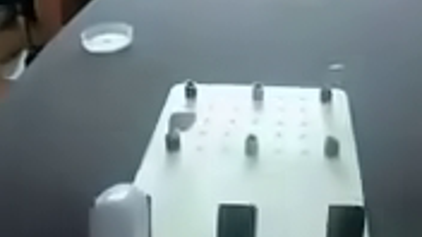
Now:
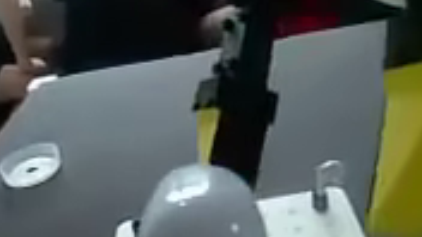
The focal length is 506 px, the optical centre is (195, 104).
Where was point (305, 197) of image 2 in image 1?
[315, 91]
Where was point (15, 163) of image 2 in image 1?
[94, 34]
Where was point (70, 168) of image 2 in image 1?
[138, 46]
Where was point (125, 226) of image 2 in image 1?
[179, 87]
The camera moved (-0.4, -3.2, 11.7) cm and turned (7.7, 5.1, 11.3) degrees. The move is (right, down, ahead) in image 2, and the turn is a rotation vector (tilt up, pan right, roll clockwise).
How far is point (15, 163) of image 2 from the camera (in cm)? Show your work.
Same point in image 1: (94, 34)
Lens distortion: too large to triangulate
Depth: about 47.6 cm
